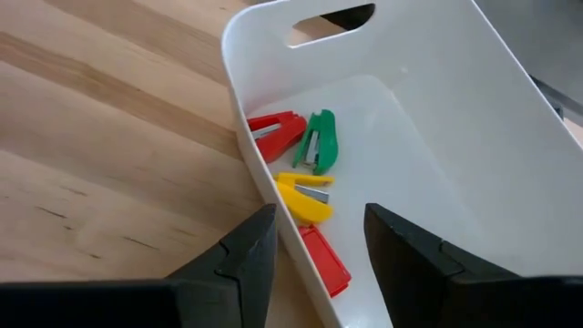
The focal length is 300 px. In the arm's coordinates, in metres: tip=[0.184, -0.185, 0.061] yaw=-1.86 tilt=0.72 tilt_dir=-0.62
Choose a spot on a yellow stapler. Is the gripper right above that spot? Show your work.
Yellow stapler: pixel (306, 199)
Spot straight below the gripper: (279, 232)
Offset right in the picture ≈ 0.011 m
Offset up in the picture ≈ 0.017 m
Picture right, in the arm's axes = (cos(yaw), sin(yaw)) = (cos(-1.86), sin(-1.86)) = (-0.285, -0.958)
Picture up, in the arm's axes = (-sin(yaw), cos(yaw)) = (0.958, -0.285)
Move = offset right * picture right + offset up * picture up = 0.011 * (-0.285, -0.958) + 0.017 * (0.958, -0.285) = (0.013, -0.015) m
Goal = tip + move = (0.184, -0.185) + (0.013, -0.015) = (0.197, -0.200) m
Length of the move = sqrt(0.013^2 + (-0.015)^2) = 0.01985 m
Lined up (within 0.02 m)? 0.01985 < 0.02, so yes
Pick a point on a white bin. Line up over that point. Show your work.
White bin: pixel (460, 154)
Spot straight below the gripper: (279, 232)
Offset right in the picture ≈ 0.116 m
Offset up in the picture ≈ 0.051 m
Picture right, in the arm's axes = (cos(yaw), sin(yaw)) = (cos(-1.86), sin(-1.86)) = (-0.285, -0.958)
Picture up, in the arm's axes = (-sin(yaw), cos(yaw)) = (0.958, -0.285)
Move = offset right * picture right + offset up * picture up = 0.116 * (-0.285, -0.958) + 0.051 * (0.958, -0.285) = (0.016, -0.126) m
Goal = tip + move = (0.184, -0.185) + (0.016, -0.126) = (0.200, -0.311) m
Length of the move = sqrt(0.016^2 + (-0.126)^2) = 0.127 m
Lined up before the move (within 0.02 m)? 0.127 >= 0.02, so no
